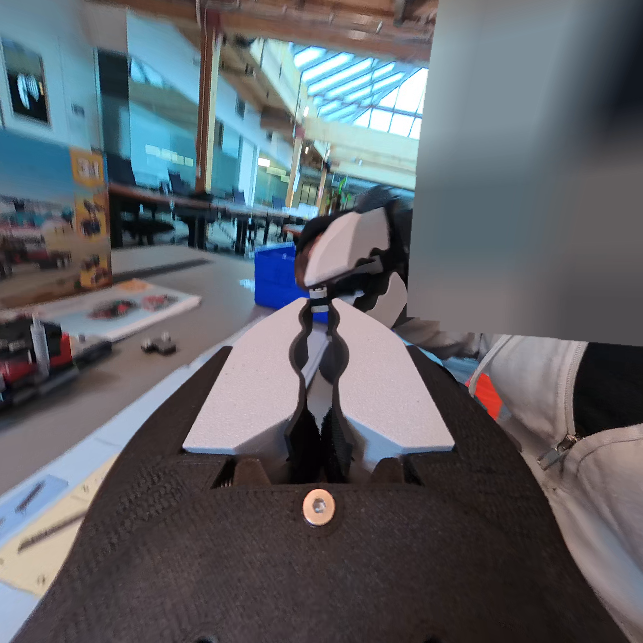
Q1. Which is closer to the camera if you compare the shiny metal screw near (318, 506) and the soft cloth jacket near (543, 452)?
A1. The shiny metal screw

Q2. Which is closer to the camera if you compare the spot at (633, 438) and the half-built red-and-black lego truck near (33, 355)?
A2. The spot at (633, 438)

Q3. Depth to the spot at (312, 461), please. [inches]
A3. Around 8.3 inches

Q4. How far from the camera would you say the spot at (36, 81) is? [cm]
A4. Around 347.8 centimeters

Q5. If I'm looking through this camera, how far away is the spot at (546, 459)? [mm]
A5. Around 194 millimeters

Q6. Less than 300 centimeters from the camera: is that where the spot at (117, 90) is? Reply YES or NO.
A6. NO

